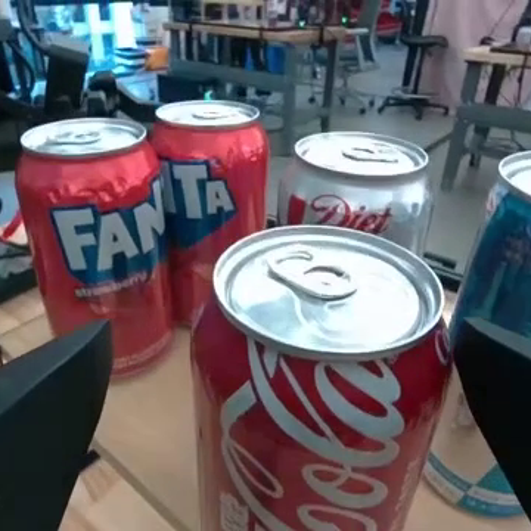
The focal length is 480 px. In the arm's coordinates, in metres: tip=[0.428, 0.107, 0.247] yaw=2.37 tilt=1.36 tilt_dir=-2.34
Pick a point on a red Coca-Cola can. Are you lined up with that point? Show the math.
Red Coca-Cola can: at (317, 387)
Going straight down, the gripper lands at: (298, 345)
Error right in the picture ≈ 0.003 m
Error up in the picture ≈ -0.014 m
Picture right, in the arm's axes = (cos(yaw), sin(yaw)) = (cos(2.37), sin(2.37)) = (-0.717, 0.697)
Picture up, in the arm's axes = (-sin(yaw), cos(yaw)) = (-0.697, -0.717)
Move = error right × picture right + error up × picture up = 0.003 × (-0.717, 0.697) + (-0.014) × (-0.697, -0.717) = (0.008, 0.012) m
Target = tip + move = (0.428, 0.107) + (0.008, 0.012) = (0.436, 0.119) m
Distance to move = √(0.008² + 0.012²) = 0.014 m
Lined up (within 0.02 m)? 0.014 < 0.02, so yes
